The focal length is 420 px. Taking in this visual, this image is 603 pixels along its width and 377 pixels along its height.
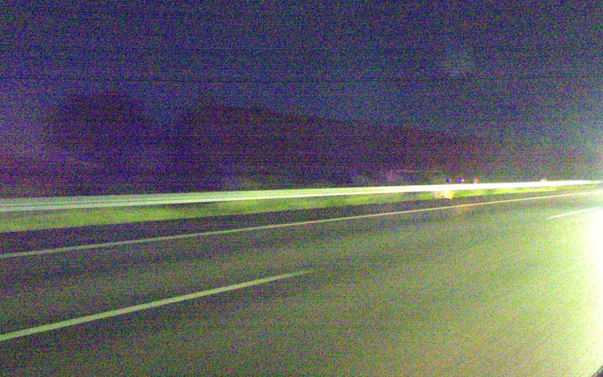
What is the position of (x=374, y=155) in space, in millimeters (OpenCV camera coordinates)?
(5037, -2235, 29156)

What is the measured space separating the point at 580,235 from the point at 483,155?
32.5 metres

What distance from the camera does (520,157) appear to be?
153 feet

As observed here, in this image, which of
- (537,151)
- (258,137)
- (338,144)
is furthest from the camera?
(537,151)

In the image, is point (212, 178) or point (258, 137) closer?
point (212, 178)

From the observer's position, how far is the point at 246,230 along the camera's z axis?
10042 mm

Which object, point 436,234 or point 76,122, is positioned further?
point 76,122

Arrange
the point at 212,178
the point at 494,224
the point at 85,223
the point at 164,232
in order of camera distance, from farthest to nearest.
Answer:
the point at 212,178
the point at 494,224
the point at 85,223
the point at 164,232

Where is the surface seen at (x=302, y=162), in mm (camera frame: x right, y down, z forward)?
(46, -1468, 24477)

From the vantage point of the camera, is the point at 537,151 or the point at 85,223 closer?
the point at 85,223

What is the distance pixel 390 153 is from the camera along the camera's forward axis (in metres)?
30.4

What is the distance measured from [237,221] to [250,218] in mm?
846

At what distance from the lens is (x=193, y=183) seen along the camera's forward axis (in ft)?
60.9

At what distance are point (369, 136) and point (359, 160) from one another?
6.31 ft

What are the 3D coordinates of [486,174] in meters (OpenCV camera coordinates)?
(16.46, -1.26, 38.27)

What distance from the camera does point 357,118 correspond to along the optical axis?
2838cm

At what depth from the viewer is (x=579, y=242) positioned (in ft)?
30.0

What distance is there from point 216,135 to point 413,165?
58.2ft

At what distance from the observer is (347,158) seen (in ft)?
89.4

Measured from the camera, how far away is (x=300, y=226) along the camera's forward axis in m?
11.0

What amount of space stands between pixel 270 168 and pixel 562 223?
13729 mm

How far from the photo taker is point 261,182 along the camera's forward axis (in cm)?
2117

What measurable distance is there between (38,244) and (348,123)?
2171 cm
